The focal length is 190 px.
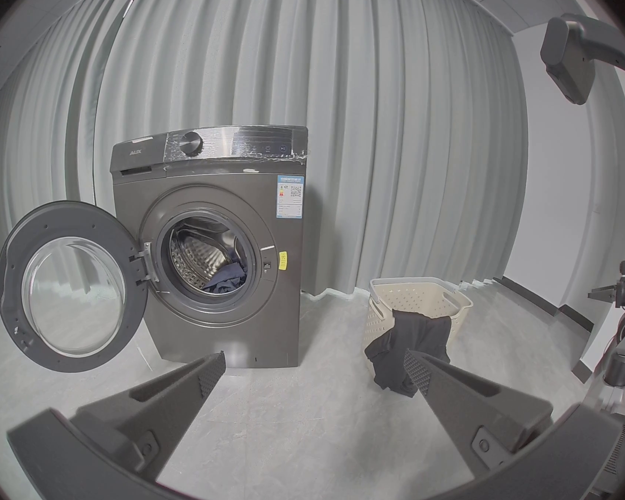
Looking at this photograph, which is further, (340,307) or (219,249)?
(340,307)

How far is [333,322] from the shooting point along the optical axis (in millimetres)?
1010

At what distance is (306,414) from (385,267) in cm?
105.8

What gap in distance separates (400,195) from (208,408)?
145.4 centimetres

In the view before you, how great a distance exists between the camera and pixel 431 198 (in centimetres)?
116.6

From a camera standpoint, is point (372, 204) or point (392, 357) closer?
point (392, 357)

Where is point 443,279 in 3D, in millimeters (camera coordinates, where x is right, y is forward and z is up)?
(1148, 1467, -248)

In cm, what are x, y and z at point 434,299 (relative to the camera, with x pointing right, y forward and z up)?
(56.6, 78.1, -22.3)

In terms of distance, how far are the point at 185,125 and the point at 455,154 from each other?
1.728 metres

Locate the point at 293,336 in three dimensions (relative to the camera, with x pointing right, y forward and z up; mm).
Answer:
(-65, 632, -304)

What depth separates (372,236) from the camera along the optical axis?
1.201 meters

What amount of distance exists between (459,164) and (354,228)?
942mm

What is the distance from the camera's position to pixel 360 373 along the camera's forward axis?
0.686 metres

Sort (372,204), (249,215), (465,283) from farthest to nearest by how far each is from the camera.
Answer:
(465,283), (372,204), (249,215)

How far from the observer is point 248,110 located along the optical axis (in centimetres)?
83.7

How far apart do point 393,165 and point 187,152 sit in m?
1.040

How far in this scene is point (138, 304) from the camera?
0.438 metres

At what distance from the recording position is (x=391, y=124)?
3.147 feet

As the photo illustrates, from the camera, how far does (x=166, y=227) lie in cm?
46.3

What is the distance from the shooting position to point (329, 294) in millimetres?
1305

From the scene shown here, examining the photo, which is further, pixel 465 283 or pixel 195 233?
pixel 465 283

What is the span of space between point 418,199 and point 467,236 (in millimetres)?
637

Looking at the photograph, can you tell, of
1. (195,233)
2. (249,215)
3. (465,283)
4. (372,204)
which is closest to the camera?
(249,215)
